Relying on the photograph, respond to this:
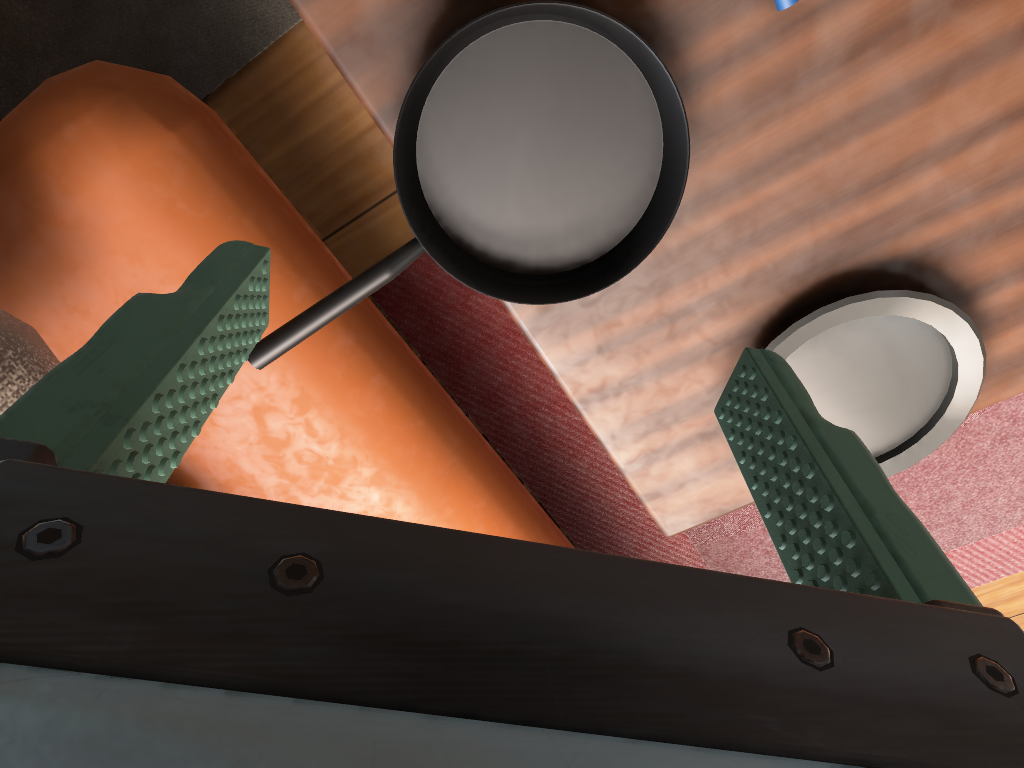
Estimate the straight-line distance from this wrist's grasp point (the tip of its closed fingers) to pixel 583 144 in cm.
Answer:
41.7

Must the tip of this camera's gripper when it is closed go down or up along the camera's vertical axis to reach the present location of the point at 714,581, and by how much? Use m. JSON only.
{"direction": "down", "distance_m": 0.033}

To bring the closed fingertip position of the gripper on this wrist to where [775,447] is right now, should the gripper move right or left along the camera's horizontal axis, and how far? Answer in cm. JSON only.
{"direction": "right", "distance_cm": 5.5}

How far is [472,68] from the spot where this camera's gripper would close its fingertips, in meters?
0.411

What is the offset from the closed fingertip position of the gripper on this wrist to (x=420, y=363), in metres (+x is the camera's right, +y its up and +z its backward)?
(-0.172, 0.027, -1.059)

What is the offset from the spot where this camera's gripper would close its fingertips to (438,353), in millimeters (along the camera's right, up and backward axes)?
(-176, 62, -1390)

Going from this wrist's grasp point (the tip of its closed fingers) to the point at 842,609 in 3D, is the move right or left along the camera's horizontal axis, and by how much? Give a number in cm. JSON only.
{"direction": "right", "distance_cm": 3.6}

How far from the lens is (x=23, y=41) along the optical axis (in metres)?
1.173

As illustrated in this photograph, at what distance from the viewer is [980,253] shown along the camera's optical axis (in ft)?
1.912

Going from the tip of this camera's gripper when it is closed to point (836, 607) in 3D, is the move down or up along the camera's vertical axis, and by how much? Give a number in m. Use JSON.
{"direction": "down", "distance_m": 0.036}

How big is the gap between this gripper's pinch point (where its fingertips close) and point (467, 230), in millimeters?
429

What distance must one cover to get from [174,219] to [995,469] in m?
2.025

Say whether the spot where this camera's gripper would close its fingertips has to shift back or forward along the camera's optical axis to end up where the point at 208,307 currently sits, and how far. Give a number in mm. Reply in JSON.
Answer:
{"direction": "back", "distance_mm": 38}

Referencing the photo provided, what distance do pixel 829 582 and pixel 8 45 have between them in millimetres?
1585

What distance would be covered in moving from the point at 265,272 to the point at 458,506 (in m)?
1.072

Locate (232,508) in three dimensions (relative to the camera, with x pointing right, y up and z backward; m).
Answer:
(-0.027, -0.012, -0.062)

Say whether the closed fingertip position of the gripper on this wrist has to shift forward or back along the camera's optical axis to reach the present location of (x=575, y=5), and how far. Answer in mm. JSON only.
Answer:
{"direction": "forward", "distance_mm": 288}

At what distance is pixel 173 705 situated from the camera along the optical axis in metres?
0.046

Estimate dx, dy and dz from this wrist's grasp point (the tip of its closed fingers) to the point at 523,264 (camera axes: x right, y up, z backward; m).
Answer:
(0.011, 0.096, -0.427)

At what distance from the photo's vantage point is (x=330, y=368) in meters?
1.013
